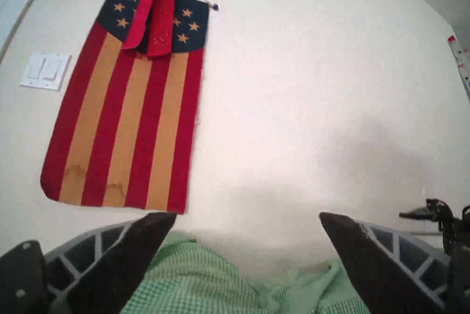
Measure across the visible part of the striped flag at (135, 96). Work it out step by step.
Physical span ≈ 33.9 cm
Edge pixels: (67, 88), (197, 104)
Span in the image = √((197 − 67)² + (104 − 88)²) = 131 px
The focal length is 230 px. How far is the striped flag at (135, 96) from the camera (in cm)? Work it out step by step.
Distance = focal length × physical span / span in the image = 230 × 33.9 / 131 = 59.5 cm
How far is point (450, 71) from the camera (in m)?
1.595
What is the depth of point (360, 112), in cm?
94.4
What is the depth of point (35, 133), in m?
0.470
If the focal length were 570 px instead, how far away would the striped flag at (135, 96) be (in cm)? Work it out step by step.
Distance = focal length × physical span / span in the image = 570 × 33.9 / 131 = 147.5 cm
